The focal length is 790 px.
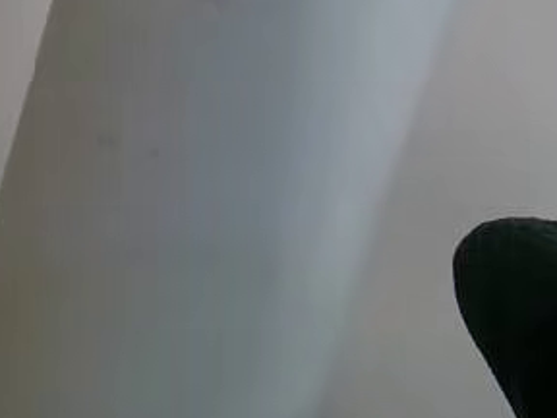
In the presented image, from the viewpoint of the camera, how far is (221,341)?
6.1cm

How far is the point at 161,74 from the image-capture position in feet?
0.192

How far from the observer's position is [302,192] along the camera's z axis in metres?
0.064

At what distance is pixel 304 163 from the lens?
6.4 cm

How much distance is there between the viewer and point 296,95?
62 mm

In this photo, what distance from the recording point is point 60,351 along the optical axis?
0.063 m

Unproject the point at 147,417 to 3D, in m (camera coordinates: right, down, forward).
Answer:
(-0.010, 0.016, 0.061)

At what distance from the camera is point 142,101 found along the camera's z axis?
5.9cm

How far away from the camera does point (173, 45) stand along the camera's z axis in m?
0.058

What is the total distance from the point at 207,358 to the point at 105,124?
0.065ft

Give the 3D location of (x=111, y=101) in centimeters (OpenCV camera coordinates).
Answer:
(-1.3, -0.8, 6.0)

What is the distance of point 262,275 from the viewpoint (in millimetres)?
62

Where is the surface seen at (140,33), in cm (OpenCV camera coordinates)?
(-1.1, -1.3, 5.9)
